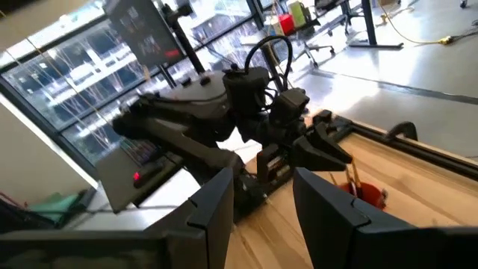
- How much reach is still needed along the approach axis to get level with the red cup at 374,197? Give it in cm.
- Estimated 22.1 centimetres.
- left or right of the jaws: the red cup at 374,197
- I'd say right.
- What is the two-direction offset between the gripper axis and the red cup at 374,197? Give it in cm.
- Move the gripper 19.1 centimetres right and 16.8 centimetres down.
